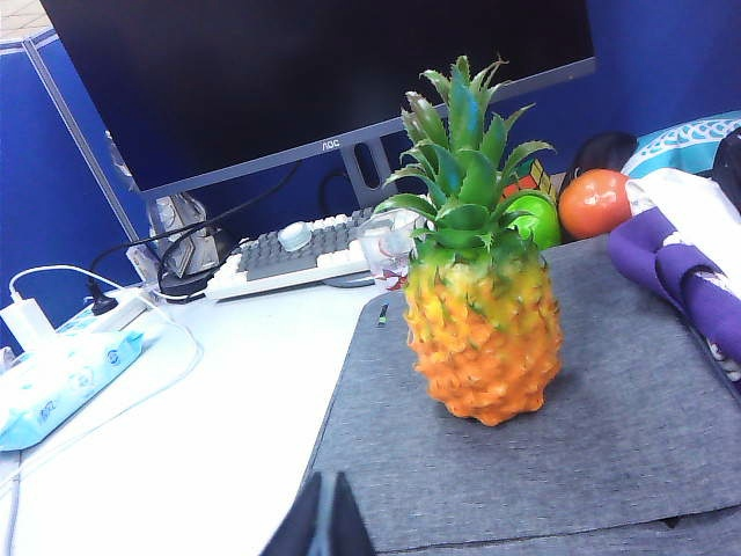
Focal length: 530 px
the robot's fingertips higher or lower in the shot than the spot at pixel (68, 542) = higher
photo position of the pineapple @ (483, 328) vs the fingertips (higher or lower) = higher
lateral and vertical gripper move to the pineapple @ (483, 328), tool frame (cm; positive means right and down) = [6.8, 10.9]
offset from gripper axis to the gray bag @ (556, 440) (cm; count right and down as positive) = [11.7, 17.7]
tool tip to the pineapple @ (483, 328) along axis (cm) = 19.1
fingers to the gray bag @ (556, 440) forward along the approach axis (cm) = 16.7
